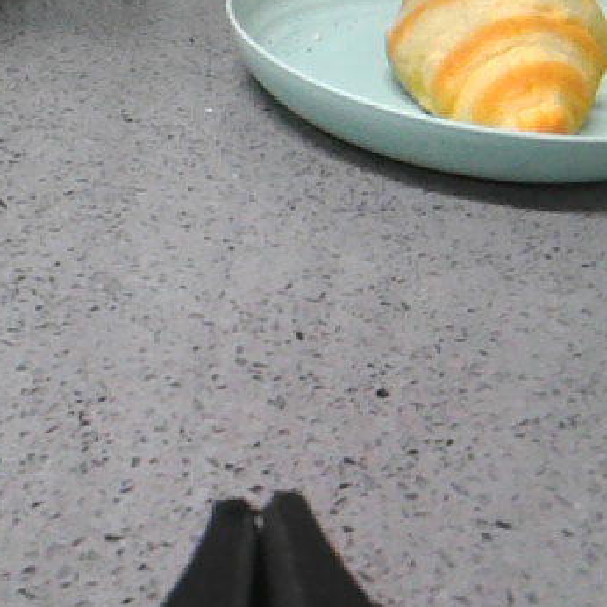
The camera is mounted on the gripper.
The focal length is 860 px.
Given that the bread located at <502, 46> won't move, must the pale green plate located at <313, 57> go left or right to reach it?

Right

Does a forward move of 0.5 meters take the gripper's fingertips past the pale green plate located at <313, 57>? (yes/no)

Yes

